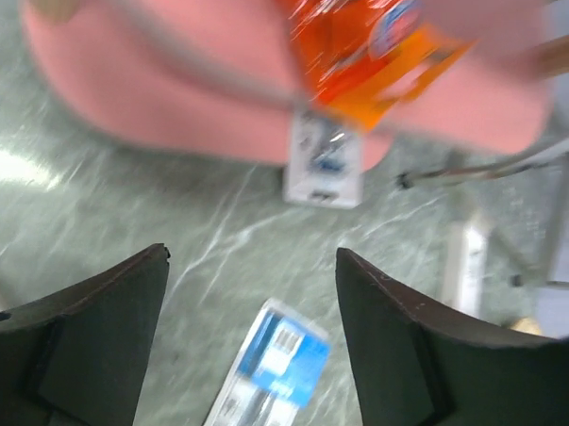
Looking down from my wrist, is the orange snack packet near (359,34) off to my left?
no
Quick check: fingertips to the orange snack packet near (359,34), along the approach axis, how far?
Roughly 6.8cm.
